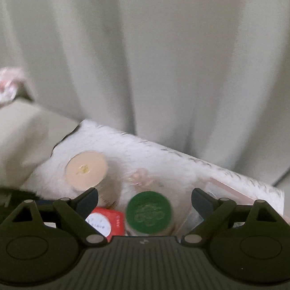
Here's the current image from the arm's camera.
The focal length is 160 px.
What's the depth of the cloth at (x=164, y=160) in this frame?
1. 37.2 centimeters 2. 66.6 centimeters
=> 1
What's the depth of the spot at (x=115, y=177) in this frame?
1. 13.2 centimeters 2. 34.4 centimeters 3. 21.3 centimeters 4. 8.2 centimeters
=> 2
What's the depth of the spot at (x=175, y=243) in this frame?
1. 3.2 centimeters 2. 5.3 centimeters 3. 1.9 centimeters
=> 2
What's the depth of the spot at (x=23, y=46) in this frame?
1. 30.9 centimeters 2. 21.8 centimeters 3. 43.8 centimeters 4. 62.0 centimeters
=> 1
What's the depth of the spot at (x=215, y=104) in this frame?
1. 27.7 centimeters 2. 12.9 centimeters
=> 1
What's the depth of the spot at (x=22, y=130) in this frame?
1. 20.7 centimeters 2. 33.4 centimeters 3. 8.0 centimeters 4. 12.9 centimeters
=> 2
